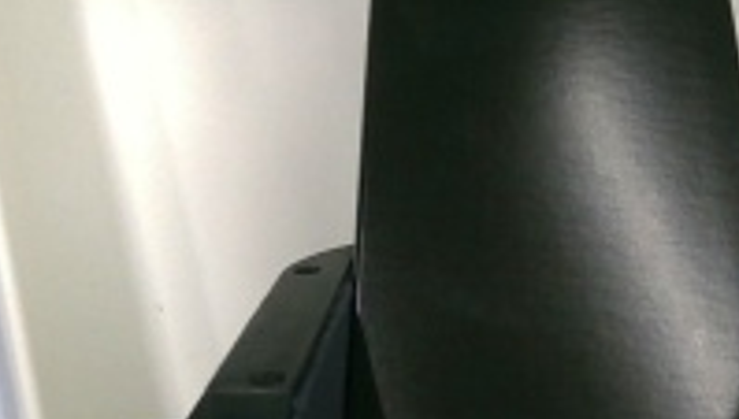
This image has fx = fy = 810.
Between pixel (165, 31) and pixel (596, 365), which is further from where the shot was taken? Between pixel (596, 365) and pixel (165, 31), the greater distance from the camera belongs to pixel (165, 31).
From the camera, how far is pixel (428, 109)? Looking through the camera, pixel (428, 109) is about 3.8 in away.
Depth to pixel (729, 324), please. Pixel (729, 324) appears at a camera distance of 3.3 in.
Is pixel (102, 417) less than 9 in out from the lens? Yes or no? Yes
Say the depth of pixel (76, 294). The photo places pixel (76, 294) at a depth of 6.6 in.
What's the straight distance from pixel (76, 294) over to pixel (102, 417)? As the crow flies, pixel (76, 294) to pixel (102, 417) is 1.0 in.
